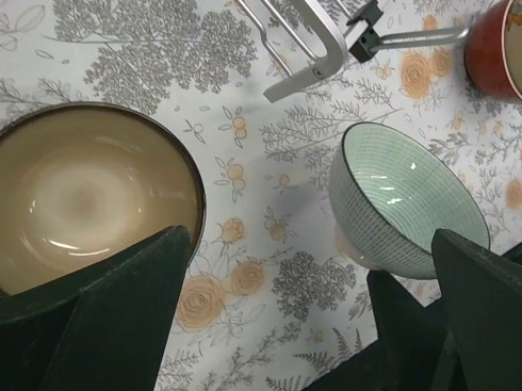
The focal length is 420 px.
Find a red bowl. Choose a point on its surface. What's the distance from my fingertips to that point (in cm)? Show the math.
Where the fingertips would meet: at (309, 236), depth ≈ 14.9 cm
Red bowl: at (486, 59), depth ≈ 41.1 cm
Forward = object depth - fingertip depth = 41.1 - 14.9 = 26.2 cm
Right of the fingertips ≈ 17.2 cm
Down from the fingertips ≈ -14.3 cm
Distance = √(forward² + right² + down²) = √(26.2² + 17.2² + (-14.3)²) = 34.4 cm
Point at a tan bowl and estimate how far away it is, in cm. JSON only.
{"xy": [83, 179], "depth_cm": 24.8}
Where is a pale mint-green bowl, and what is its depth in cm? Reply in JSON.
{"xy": [393, 193], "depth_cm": 29.2}
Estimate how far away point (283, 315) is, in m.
0.343
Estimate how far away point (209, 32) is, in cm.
29.6
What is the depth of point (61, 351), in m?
0.076
